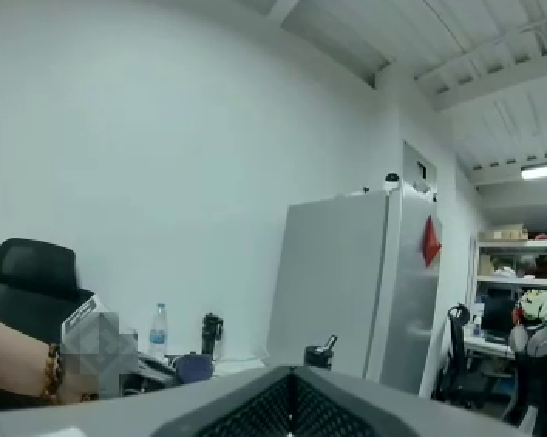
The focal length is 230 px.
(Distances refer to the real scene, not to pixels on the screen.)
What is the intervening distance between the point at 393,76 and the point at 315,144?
958mm

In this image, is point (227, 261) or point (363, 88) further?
point (363, 88)

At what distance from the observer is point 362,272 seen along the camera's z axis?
685 millimetres

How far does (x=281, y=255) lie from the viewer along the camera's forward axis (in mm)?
1034

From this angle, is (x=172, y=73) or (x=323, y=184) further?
(x=323, y=184)

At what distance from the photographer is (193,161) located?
40.32 inches

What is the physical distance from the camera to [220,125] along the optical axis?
1096 millimetres

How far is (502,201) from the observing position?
2397 millimetres

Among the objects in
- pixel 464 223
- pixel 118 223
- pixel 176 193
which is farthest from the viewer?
pixel 464 223

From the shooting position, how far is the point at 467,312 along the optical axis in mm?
1372

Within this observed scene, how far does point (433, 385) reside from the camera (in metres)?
1.379

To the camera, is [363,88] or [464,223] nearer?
[363,88]

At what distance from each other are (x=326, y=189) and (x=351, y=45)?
122.8 cm

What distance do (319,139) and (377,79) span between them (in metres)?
0.947

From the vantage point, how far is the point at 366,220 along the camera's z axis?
28.61 inches

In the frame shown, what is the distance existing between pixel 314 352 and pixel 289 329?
40.9 centimetres

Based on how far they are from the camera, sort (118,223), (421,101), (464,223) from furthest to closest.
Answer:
(464,223) > (421,101) > (118,223)

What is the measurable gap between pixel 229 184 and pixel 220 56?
28.14 inches

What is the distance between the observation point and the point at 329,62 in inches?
59.24

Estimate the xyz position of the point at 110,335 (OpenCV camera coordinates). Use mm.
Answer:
(-200, 134, 232)

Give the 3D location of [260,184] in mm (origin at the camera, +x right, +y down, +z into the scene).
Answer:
(-65, -167, 1153)

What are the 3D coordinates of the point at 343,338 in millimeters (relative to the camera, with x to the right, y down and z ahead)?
(223, 385, 663)

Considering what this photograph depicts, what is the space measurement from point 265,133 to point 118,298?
1.014 metres
